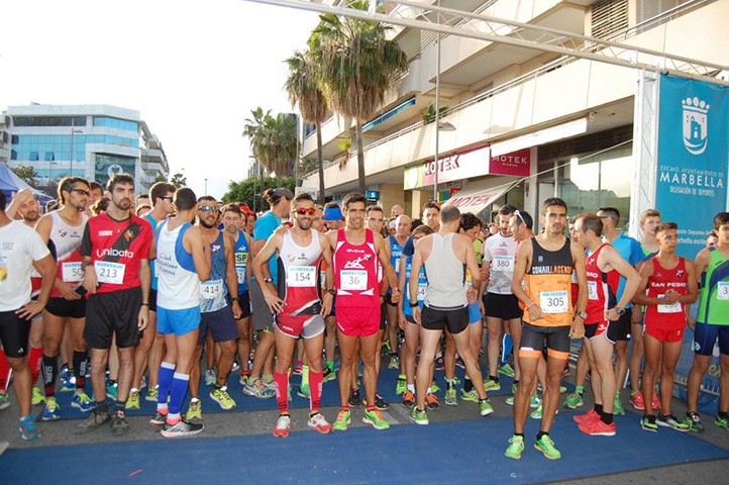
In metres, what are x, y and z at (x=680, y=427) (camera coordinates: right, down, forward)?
(2.97, 1.74, 4.61)

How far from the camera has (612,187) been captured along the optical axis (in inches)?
492

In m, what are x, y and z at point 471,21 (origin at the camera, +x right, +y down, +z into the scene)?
(3.54, -7.33, 16.31)

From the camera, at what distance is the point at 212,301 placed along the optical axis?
4648 mm

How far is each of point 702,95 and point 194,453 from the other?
811cm

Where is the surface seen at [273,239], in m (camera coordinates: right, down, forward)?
(-0.81, -0.02, 4.37)

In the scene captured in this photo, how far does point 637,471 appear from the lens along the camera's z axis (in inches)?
149

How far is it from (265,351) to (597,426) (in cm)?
332

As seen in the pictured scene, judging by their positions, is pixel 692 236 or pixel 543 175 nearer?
pixel 692 236

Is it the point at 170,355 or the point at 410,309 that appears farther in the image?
the point at 410,309

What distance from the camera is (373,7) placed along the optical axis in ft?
21.1

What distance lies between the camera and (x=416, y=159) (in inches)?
762

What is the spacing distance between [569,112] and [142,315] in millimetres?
10575

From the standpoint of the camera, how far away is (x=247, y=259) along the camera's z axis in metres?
5.69

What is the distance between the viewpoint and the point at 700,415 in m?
5.10

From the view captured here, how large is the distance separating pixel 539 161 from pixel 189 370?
13.3m

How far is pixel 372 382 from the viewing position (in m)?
4.58

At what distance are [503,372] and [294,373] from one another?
277cm

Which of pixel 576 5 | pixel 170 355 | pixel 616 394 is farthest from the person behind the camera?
pixel 576 5

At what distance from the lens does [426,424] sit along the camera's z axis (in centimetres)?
464

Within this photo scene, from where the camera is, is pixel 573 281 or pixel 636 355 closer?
pixel 573 281

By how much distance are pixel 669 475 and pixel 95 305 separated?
480cm

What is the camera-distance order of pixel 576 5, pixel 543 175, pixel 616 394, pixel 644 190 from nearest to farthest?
pixel 616 394 < pixel 644 190 < pixel 576 5 < pixel 543 175
